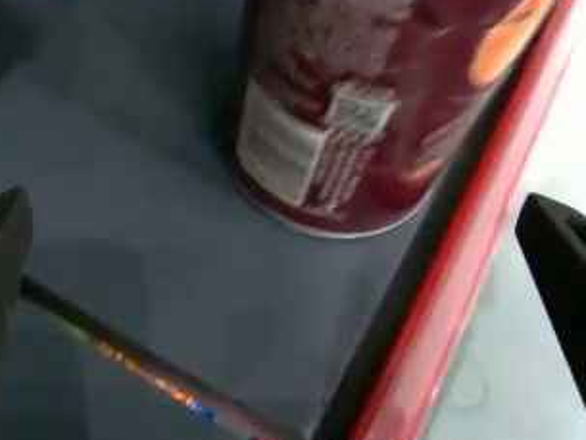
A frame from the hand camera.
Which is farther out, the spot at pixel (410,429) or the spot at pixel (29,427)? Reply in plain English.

Of the pair the spot at pixel (410,429) and the spot at pixel (29,427), the one farther out is the spot at pixel (410,429).

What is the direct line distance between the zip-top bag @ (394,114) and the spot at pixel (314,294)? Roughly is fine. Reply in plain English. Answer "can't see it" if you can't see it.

can't see it

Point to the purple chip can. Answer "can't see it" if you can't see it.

(387,58)

